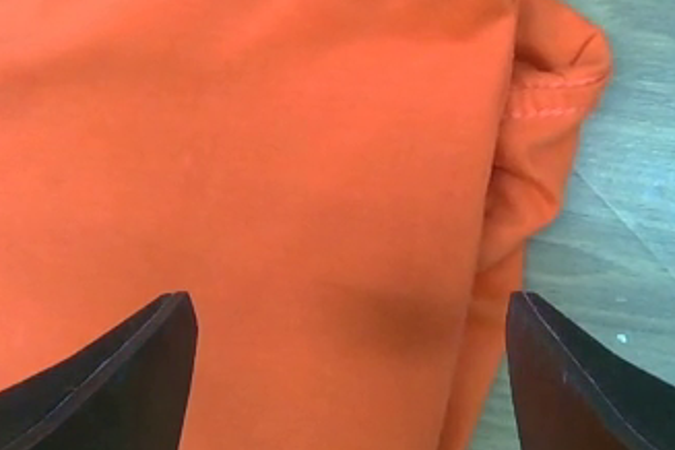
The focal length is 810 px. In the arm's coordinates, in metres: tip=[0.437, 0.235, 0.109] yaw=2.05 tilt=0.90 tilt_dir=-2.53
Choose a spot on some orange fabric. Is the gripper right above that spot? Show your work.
Orange fabric: pixel (87, 83)
Spot straight below the gripper: (395, 284)
Gap right in the picture ≈ -0.085 m
Gap up in the picture ≈ 0.055 m
Picture right, in the arm's axes = (cos(yaw), sin(yaw)) = (cos(2.05), sin(2.05)) = (-0.461, 0.887)
Picture up, in the arm's axes = (-sin(yaw), cos(yaw)) = (-0.887, -0.461)
Move = gap right × picture right + gap up × picture up = -0.085 × (-0.461, 0.887) + 0.055 × (-0.887, -0.461) = (-0.010, -0.101) m
Goal = tip + move = (0.437, 0.235) + (-0.010, -0.101) = (0.427, 0.134) m
Length of the move = √((-0.010)² + (-0.101)²) = 0.101 m
Lined up (within 0.02 m)? 0.101 ≥ 0.02, so no
